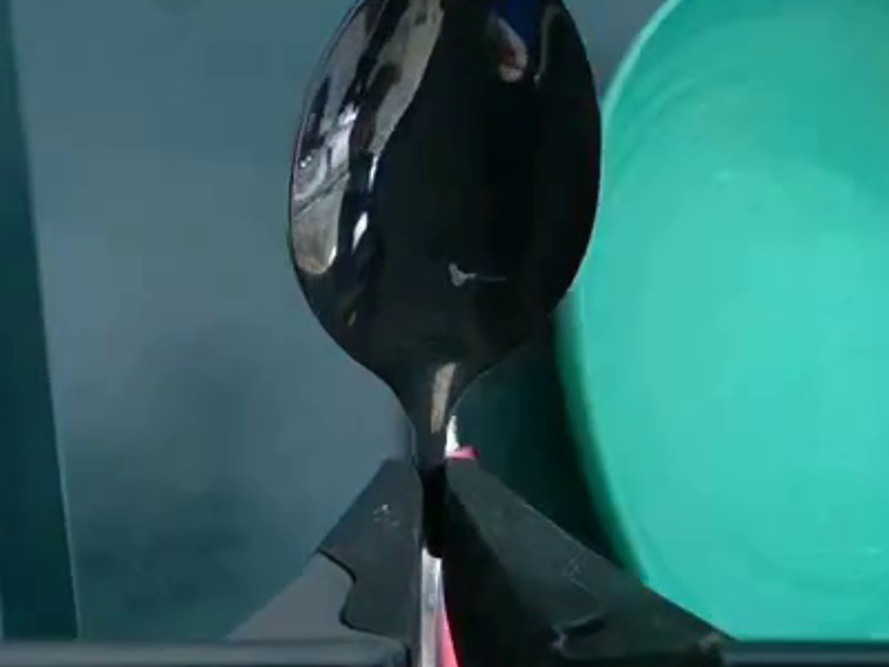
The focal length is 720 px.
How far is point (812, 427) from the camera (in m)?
0.243
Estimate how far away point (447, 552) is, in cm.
9.1
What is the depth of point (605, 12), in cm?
24.2
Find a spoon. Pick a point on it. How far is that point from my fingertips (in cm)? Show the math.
Where the fingertips would meet: pixel (428, 504), depth ~ 11.0 cm
Spoon: pixel (447, 141), depth ~ 9.6 cm
Forward = object depth - fingertip depth = 9.6 - 11.0 = -1.4 cm
Right of the fingertips ~ 0.1 cm
Down from the fingertips ~ -5.1 cm
Distance = sqrt(forward**2 + right**2 + down**2) = sqrt((-1.4)**2 + 0.1**2 + (-5.1)**2) = 5.3 cm
